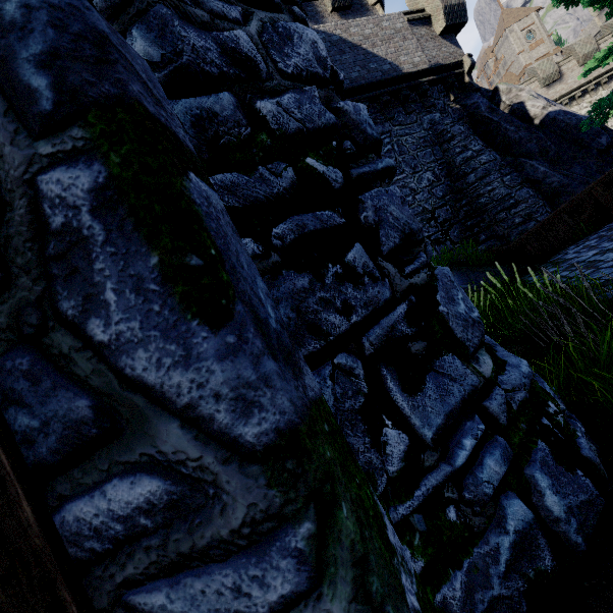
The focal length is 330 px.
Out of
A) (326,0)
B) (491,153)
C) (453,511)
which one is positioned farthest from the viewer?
(326,0)

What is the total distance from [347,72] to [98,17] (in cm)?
1324

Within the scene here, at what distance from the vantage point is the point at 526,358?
3.88 metres

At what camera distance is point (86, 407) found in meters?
0.71

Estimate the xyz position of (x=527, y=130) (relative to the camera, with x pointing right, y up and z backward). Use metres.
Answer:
(8.58, 6.83, -12.69)

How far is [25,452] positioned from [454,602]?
1.71 m

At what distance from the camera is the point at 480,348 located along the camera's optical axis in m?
2.13

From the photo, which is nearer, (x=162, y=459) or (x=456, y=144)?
(x=162, y=459)

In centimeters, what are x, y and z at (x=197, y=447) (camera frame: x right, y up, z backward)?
(-23, -29, -68)

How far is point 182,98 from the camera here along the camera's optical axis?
152 cm

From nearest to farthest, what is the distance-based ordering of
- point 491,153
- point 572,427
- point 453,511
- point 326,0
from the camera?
point 453,511, point 572,427, point 491,153, point 326,0

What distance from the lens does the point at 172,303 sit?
2.23 feet

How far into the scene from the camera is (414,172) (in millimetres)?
12245

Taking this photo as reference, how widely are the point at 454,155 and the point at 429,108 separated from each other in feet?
7.47

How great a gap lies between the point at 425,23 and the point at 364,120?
15490 millimetres

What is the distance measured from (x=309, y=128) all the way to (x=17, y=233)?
61.4 inches

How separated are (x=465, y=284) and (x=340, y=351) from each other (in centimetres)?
940

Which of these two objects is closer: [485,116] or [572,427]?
[572,427]

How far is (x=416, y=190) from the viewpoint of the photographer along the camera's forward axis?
1213 cm

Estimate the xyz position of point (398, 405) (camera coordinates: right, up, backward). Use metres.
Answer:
(0.46, -0.49, -1.63)

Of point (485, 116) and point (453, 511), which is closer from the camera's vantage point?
point (453, 511)

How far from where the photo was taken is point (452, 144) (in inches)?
494

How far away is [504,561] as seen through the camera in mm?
1507
